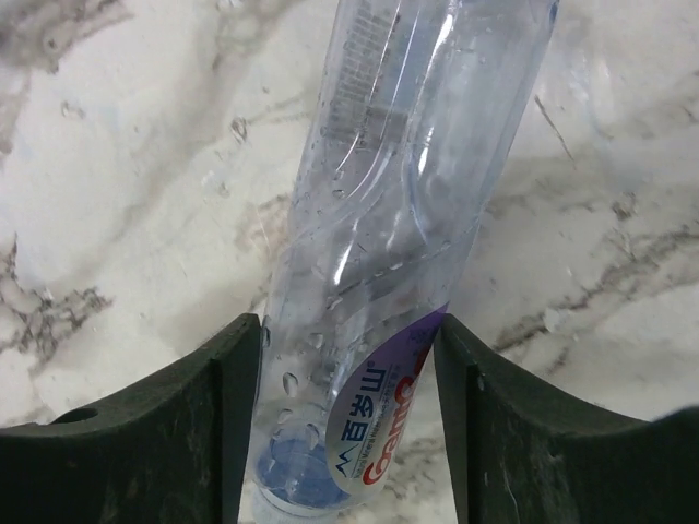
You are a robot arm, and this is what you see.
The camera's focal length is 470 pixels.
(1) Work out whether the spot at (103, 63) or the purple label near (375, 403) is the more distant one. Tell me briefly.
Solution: It would be the spot at (103, 63).
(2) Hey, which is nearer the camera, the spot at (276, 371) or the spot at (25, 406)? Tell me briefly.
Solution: The spot at (276, 371) is closer to the camera.
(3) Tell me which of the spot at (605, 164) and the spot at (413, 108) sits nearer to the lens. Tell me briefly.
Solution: That would be the spot at (413, 108).
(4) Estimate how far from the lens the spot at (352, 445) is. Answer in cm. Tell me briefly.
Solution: Around 13.0 cm.
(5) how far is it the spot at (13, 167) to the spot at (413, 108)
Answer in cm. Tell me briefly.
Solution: roughly 20.2 cm
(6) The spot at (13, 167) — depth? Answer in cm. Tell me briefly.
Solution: Around 22.0 cm.
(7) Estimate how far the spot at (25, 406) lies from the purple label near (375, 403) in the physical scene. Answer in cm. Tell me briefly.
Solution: Roughly 22.1 cm.
